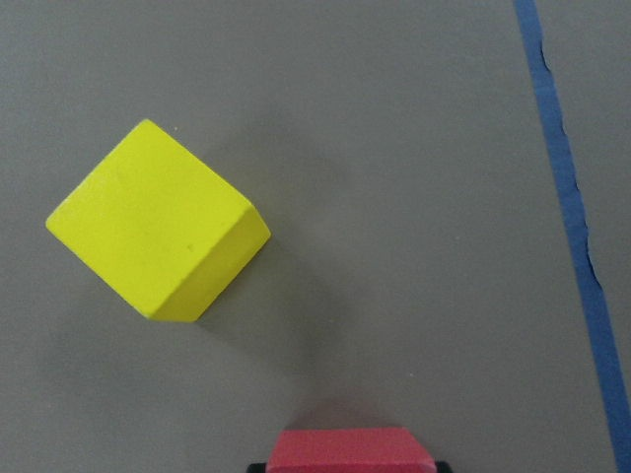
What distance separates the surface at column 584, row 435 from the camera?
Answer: about 7.2 inches
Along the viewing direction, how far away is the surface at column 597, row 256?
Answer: about 7.7 inches
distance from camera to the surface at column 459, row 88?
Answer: about 8.4 inches
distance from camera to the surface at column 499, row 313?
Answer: about 7.6 inches
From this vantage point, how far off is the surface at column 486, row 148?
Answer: about 8.2 inches
